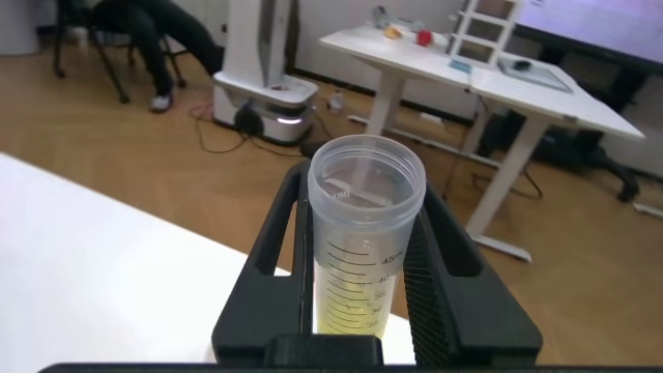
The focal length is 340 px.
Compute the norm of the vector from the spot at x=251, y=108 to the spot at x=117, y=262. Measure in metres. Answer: 1.718 metres
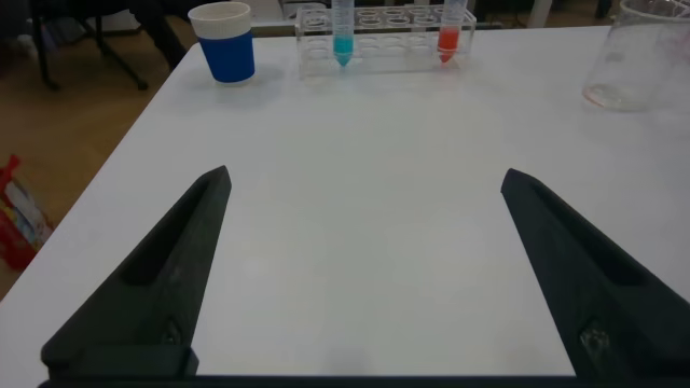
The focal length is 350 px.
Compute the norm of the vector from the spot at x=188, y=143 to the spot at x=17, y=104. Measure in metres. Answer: 2.316 metres
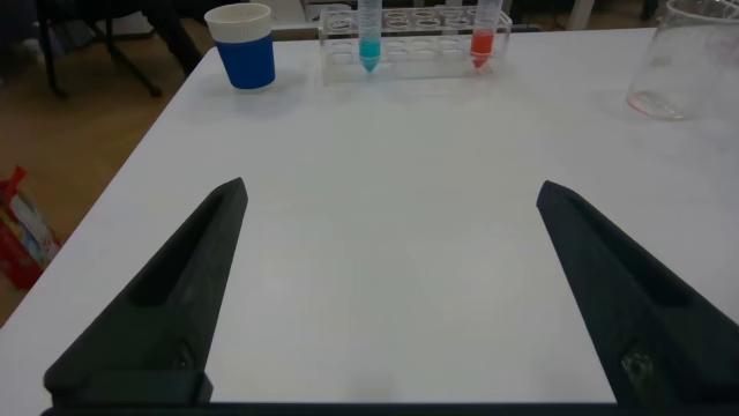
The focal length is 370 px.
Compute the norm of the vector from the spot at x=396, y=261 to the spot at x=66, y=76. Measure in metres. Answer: 2.849 metres
